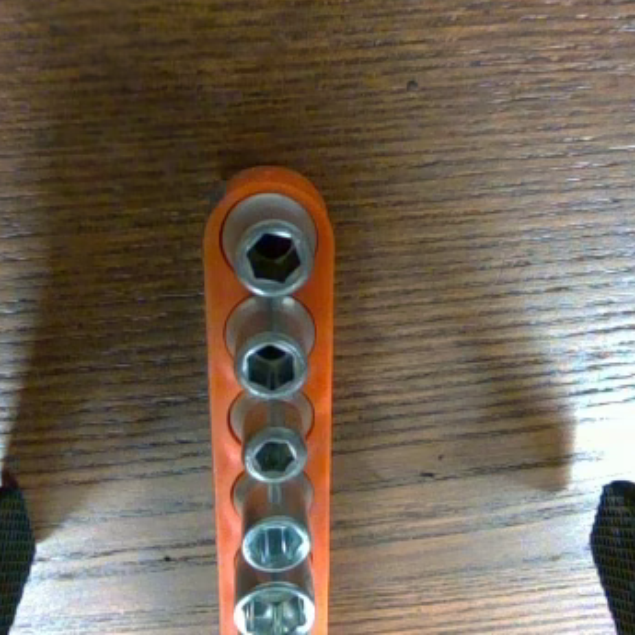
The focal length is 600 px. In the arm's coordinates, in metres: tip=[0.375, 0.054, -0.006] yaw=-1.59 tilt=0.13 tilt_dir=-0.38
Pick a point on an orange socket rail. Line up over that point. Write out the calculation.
Orange socket rail: at (260, 181)
Going straight down, the gripper lands at: (310, 516)
Gap right in the image ≈ -0.007 m
Gap up in the image ≈ 0.054 m
Image right, in the arm's axes = (cos(yaw), sin(yaw)) = (cos(-1.59), sin(-1.59)) = (-0.019, -1.000)
Image up, in the arm's axes = (-sin(yaw), cos(yaw)) = (1.000, -0.019)
Move = gap right × image right + gap up × image up = -0.007 × (-0.019, -1.000) + 0.054 × (1.000, -0.019) = (0.054, 0.006) m
Goal = tip + move = (0.375, 0.054) + (0.054, 0.006) = (0.429, 0.060) m
Distance to move = √(0.054² + 0.006²) = 0.054 m
Lined up to begin with (within 0.02 m)? 0.054 ≥ 0.02, so no
